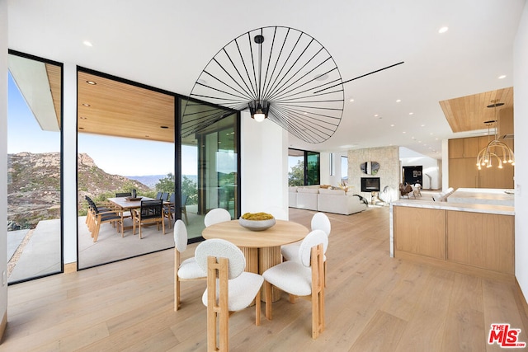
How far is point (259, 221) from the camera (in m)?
2.156
